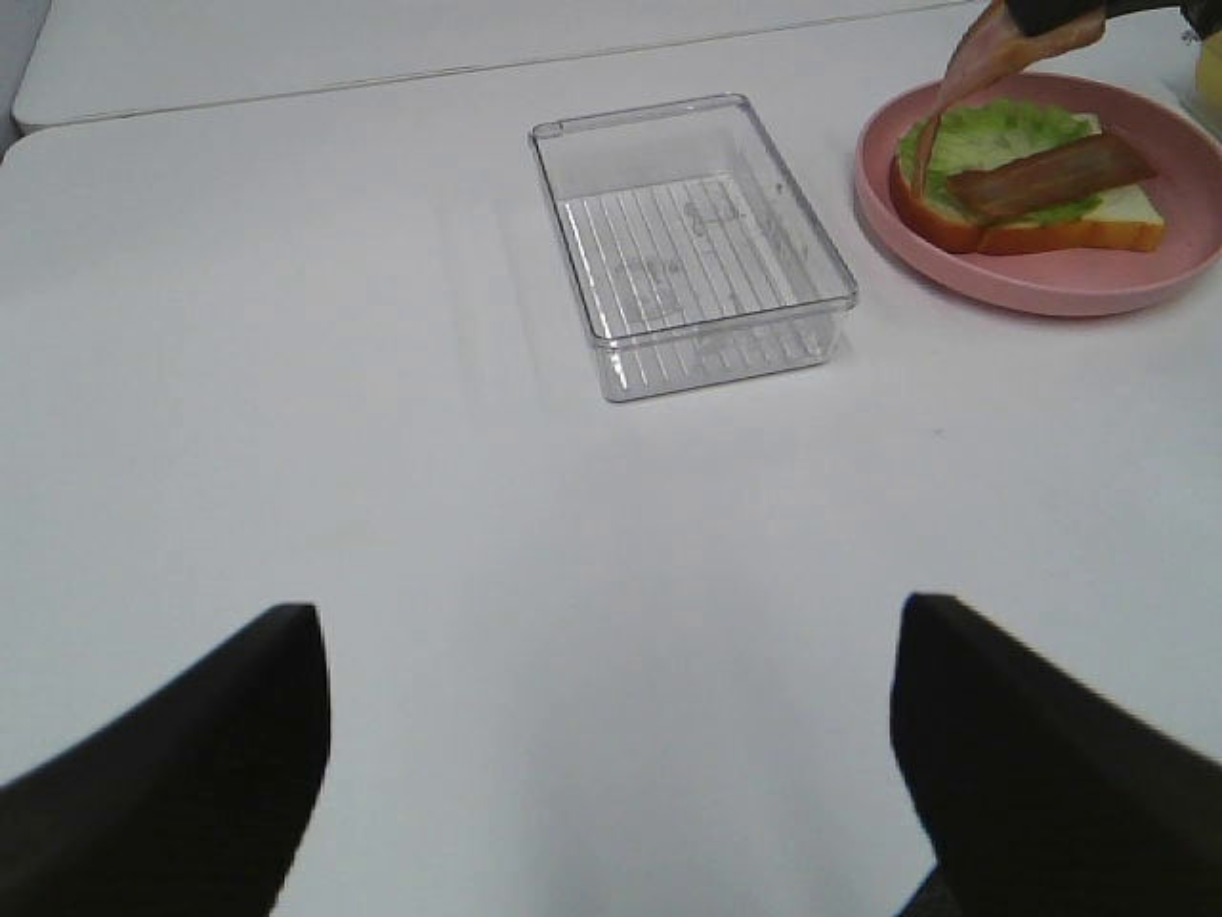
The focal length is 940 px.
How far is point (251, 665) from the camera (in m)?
0.098
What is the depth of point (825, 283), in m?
0.480
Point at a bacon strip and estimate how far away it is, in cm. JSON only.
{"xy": [1075, 170], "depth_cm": 53.7}
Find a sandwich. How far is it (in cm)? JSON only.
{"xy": [1024, 180], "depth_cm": 53.5}
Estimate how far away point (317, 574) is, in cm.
41.3
